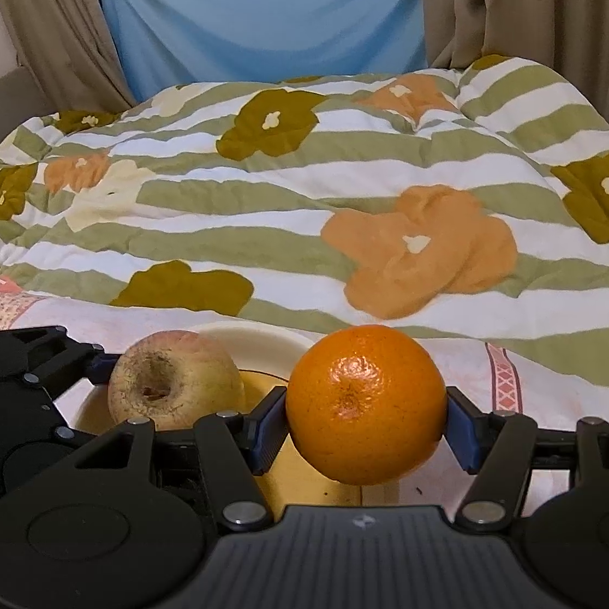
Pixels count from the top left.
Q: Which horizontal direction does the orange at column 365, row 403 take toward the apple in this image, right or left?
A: left
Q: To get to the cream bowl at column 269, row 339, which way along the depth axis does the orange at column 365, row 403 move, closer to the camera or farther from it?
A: farther
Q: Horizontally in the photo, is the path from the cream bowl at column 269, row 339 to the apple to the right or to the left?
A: left
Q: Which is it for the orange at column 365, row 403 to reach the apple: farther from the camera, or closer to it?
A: farther
